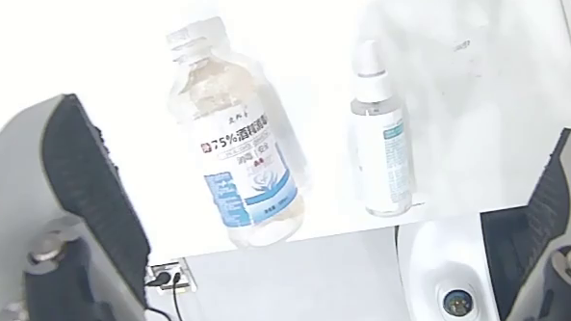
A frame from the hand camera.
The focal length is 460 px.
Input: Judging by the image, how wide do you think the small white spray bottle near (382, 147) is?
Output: 38 mm
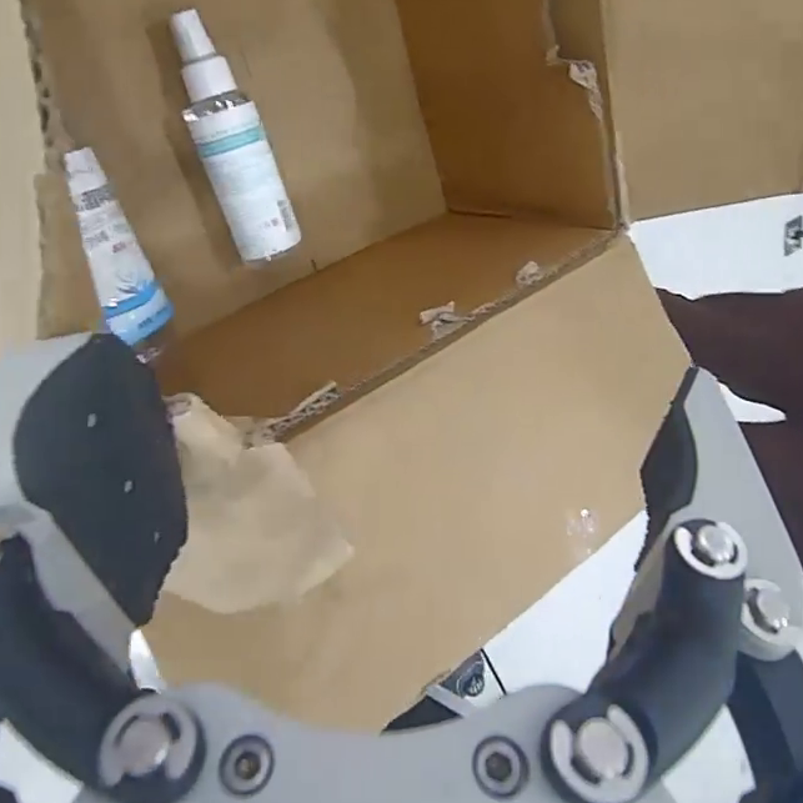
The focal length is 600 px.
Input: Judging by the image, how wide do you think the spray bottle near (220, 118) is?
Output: 37 mm
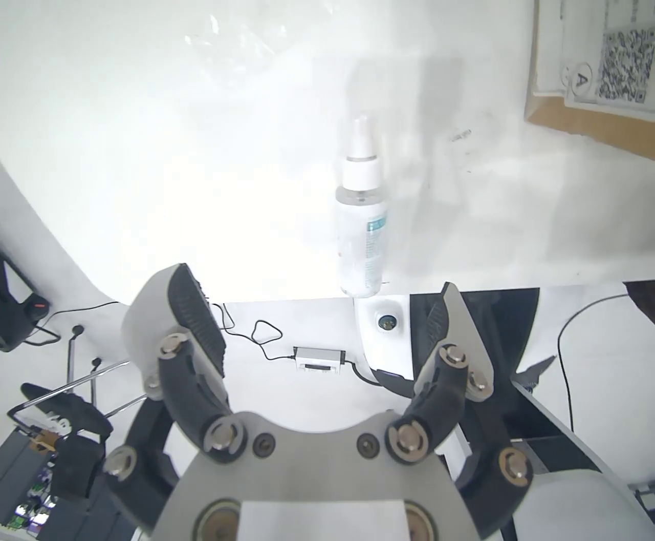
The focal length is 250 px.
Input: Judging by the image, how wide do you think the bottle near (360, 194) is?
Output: 35 mm
